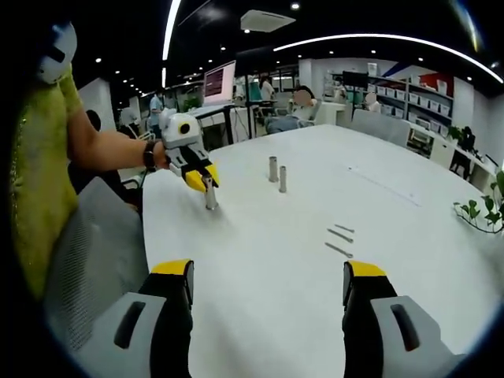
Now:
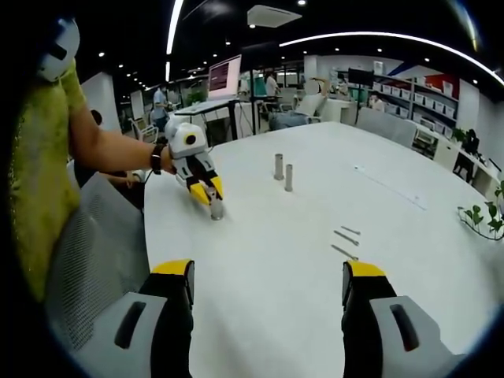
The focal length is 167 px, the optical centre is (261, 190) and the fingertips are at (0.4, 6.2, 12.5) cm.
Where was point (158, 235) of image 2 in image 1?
[157, 236]
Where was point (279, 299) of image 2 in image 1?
[275, 297]
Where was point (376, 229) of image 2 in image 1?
[371, 228]
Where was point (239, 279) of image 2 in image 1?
[236, 278]
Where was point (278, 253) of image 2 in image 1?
[273, 252]
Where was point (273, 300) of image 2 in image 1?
[270, 298]
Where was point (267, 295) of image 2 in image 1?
[264, 294]
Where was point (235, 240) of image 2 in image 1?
[232, 240]
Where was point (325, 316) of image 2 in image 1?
[323, 317]
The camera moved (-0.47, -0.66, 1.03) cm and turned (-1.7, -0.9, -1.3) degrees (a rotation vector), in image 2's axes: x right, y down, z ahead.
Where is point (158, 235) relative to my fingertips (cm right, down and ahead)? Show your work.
In image 1: (157, 236)
Lens distortion: too large to triangulate
Estimated depth ≈ 28.0 cm
Right of the camera ≈ -20.6 cm
Down from the camera ≈ 8.9 cm
From the fingertips = (right, down, depth) − fingertips = (-20.6, 8.9, 28.0) − (0.4, 6.2, 12.5) = (-21.0, 2.7, 15.5) cm
Would the fingertips close on that exact spot? no
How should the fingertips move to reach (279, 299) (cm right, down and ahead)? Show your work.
In image 1: (275, 297)
Lens distortion: too large to triangulate
Estimated depth ≈ 18.3 cm
Right of the camera ≈ 2.3 cm
Down from the camera ≈ 14.2 cm
From the fingertips = (right, down, depth) − fingertips = (2.3, 14.2, 18.3) − (0.4, 6.2, 12.5) = (1.9, 8.0, 5.8) cm
Would the fingertips close on that exact spot? no
